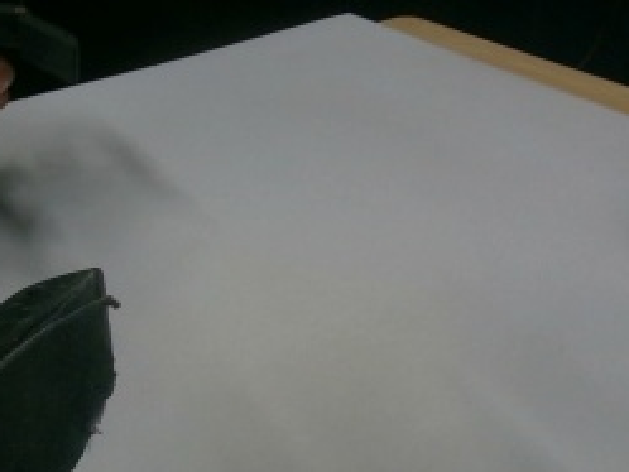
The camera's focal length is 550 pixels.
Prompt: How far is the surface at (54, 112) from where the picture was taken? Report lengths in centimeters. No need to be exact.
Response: 48

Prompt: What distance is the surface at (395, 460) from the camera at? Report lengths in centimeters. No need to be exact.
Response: 21

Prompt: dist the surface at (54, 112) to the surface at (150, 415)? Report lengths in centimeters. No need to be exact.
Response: 35

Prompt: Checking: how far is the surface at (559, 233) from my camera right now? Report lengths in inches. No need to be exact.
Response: 13

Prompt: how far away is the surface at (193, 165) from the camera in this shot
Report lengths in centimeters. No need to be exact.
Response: 40

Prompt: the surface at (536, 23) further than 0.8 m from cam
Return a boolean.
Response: True

